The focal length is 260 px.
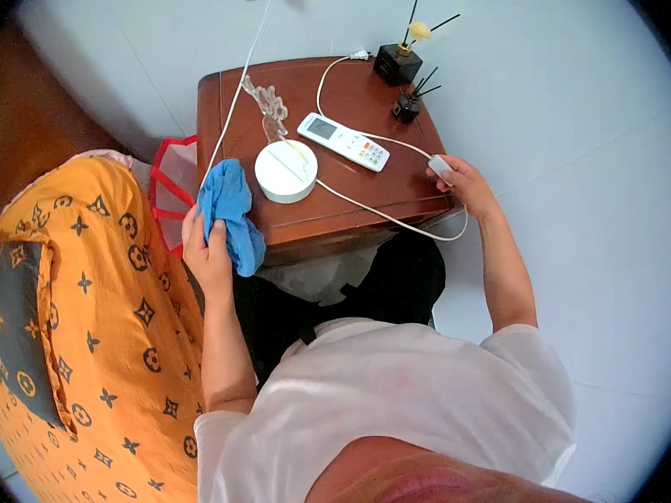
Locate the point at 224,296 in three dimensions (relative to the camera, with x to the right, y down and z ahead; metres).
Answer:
(-0.146, 0.059, 0.313)

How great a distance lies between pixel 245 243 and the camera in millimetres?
331

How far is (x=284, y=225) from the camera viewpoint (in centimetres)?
41.1

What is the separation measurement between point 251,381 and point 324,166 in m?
0.388

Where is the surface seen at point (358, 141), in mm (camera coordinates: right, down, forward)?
(41, -190, 417)

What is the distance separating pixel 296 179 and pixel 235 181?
9.2 centimetres

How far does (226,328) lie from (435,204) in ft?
1.427

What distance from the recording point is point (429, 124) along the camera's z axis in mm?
477

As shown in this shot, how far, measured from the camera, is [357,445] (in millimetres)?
162

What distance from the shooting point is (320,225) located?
41.7cm

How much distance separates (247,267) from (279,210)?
0.125 m

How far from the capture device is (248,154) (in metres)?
0.397

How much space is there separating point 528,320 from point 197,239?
50.5 cm

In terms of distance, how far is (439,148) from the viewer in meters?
0.470

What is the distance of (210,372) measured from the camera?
318mm

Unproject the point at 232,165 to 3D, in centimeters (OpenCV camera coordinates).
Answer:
(-14.8, -12.5, 33.5)

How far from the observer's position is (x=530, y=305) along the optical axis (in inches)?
12.57

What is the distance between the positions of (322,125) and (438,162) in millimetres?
215
